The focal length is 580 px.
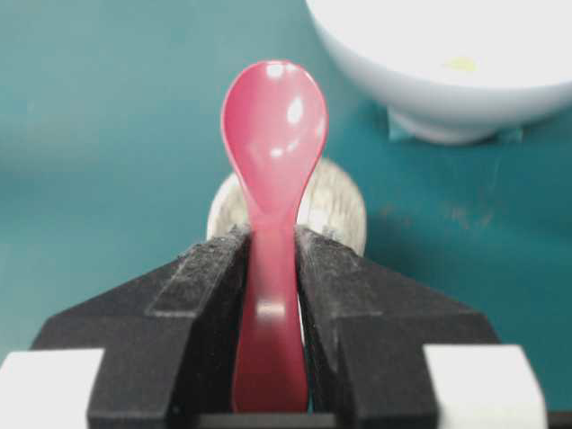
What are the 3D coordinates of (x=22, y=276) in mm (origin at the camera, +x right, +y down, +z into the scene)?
(-114, 27, 252)

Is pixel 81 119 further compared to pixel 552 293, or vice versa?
pixel 81 119

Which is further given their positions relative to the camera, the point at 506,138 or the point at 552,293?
the point at 506,138

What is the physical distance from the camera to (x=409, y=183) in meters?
0.272

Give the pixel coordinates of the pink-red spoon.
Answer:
(271, 143)

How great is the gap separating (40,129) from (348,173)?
164 millimetres

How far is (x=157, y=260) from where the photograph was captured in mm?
253

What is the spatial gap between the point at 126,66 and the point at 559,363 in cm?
27.0

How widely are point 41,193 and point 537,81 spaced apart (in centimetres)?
22.2

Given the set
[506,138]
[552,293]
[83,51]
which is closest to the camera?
[552,293]

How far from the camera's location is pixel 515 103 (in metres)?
0.226

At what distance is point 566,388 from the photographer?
21.2cm

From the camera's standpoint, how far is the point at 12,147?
0.986 ft

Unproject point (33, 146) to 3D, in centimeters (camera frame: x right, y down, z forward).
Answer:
(-13.0, -3.5, 30.0)

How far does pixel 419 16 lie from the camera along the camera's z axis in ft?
1.074

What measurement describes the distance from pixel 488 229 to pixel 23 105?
9.85 inches

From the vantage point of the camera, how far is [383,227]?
0.258 metres

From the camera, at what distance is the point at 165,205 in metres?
0.272
